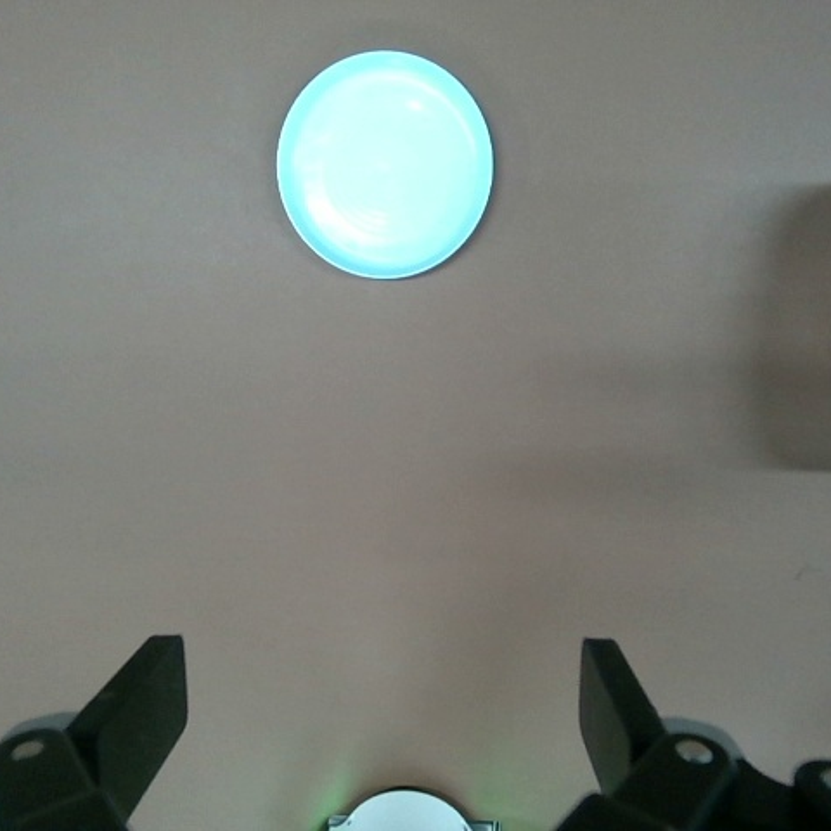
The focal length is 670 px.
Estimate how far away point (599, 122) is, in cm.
57.4
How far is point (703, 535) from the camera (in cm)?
64.8
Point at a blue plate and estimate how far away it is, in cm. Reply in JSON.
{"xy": [386, 142], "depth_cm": 57.9}
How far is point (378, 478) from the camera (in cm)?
64.8
